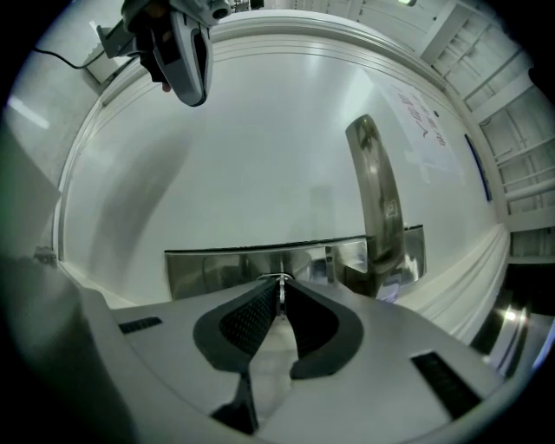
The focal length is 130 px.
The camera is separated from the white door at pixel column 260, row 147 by 14.9 centimeters.
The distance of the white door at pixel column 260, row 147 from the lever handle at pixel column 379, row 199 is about 13.8 centimeters.
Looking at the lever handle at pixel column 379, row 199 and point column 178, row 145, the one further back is point column 178, row 145.
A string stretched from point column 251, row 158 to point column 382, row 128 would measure 21.7 centimeters.
